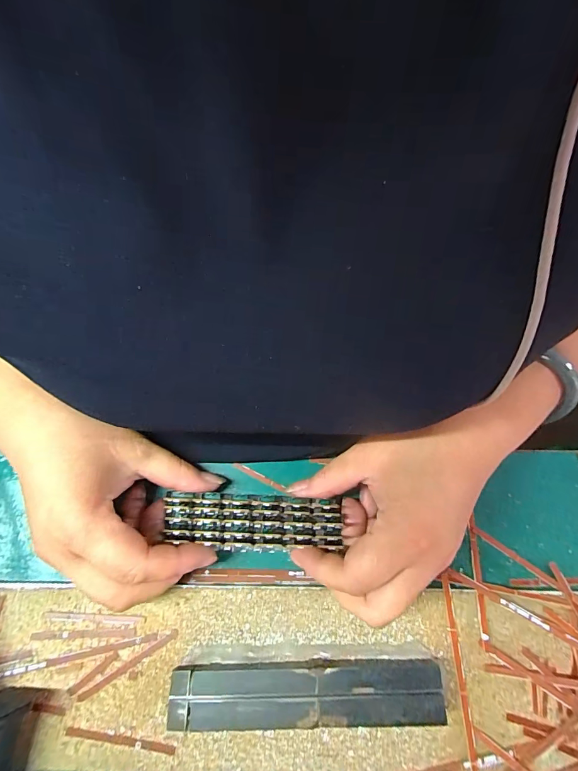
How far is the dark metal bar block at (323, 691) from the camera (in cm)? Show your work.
Edges: (167, 702), (444, 694)
Actual span ≈ 14.7 cm
Apparent span = √((444 - 167)² + (702 - 694)²) = 277 px
Focal length ≈ 380 px
Depth = focal length · actual span / apparent span = 380 · 14.7 / 277 = 20.2 cm
